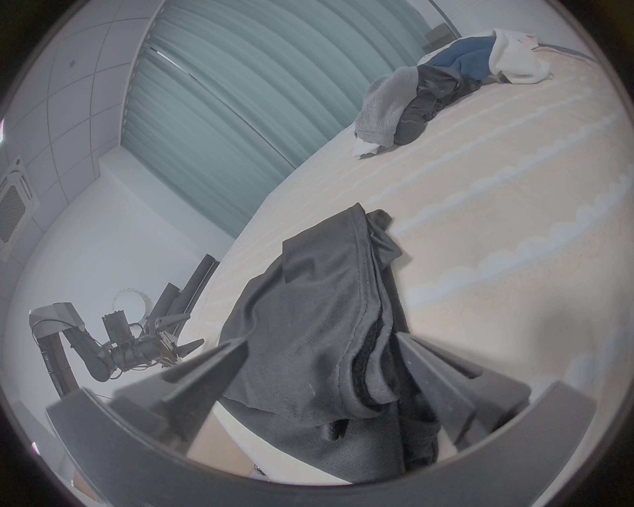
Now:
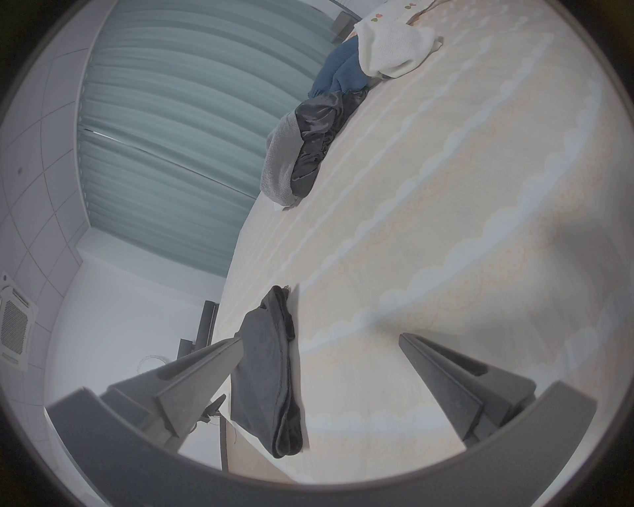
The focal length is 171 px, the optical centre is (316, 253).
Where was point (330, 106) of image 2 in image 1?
[453, 77]
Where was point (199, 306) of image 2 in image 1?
[198, 257]
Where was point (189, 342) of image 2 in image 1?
[176, 288]
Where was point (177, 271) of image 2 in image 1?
[190, 216]
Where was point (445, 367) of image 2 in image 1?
on the gripper
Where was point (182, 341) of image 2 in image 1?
[170, 285]
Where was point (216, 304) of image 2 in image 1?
[216, 260]
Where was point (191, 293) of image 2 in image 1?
[195, 242]
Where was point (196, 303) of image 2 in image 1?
[197, 253]
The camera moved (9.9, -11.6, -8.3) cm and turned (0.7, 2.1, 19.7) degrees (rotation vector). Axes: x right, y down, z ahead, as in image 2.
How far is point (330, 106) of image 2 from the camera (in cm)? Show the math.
In image 1: (453, 77)
Lens distortion: too large to triangulate
Estimated depth: about 26.7 cm
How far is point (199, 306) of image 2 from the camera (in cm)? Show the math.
In image 1: (198, 257)
Lens distortion: too large to triangulate
Estimated depth: about 217.7 cm
